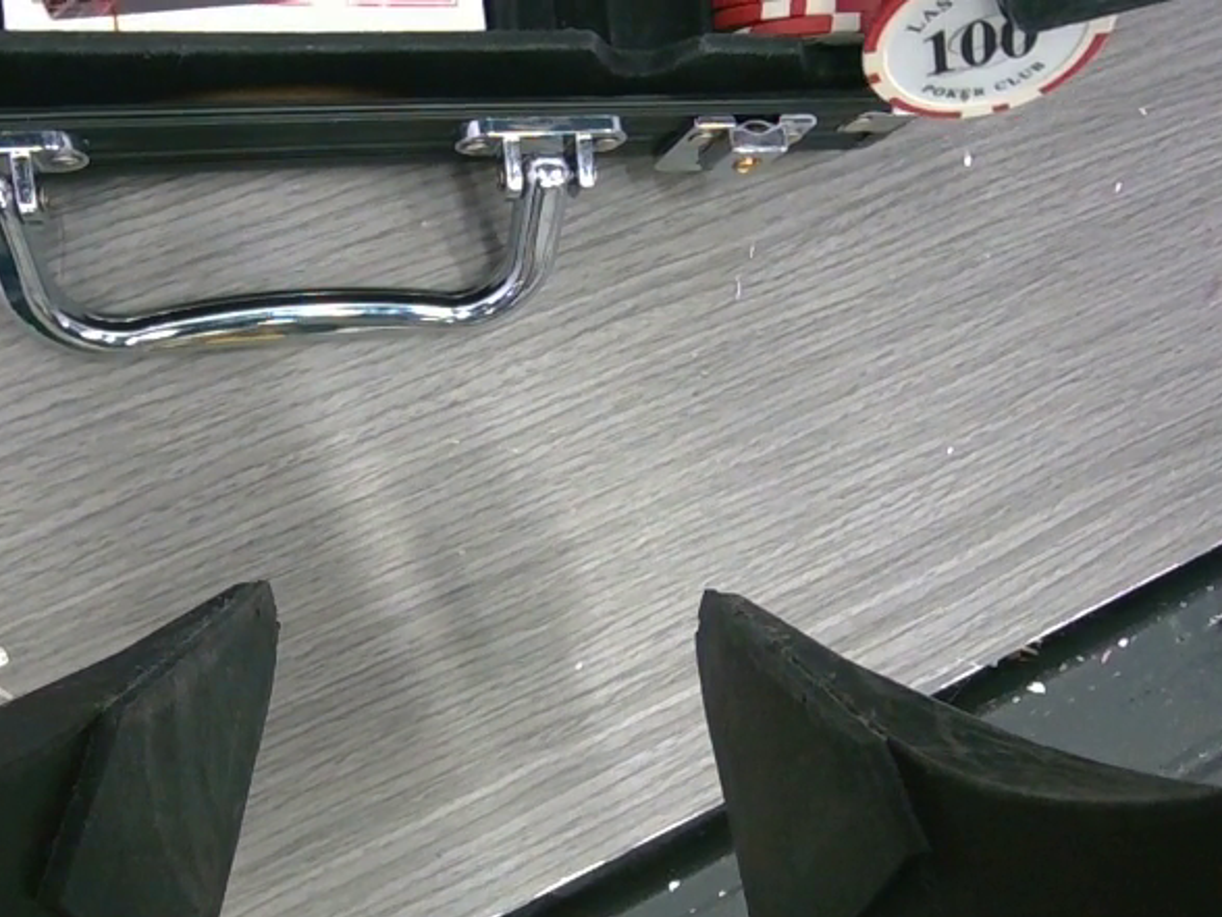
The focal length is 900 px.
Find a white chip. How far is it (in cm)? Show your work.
Position in the image: (954, 63)
Opposite edges: (865, 59), (1090, 59)
Apparent span = 1090 - 865 = 225 px
Physical span ≈ 4.2 cm
Distance from the camera = focal length * physical span / apparent span = 900 * 4.2 / 225 = 16.8 cm
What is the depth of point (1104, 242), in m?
0.25
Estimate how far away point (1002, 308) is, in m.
0.24
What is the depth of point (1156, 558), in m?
0.25
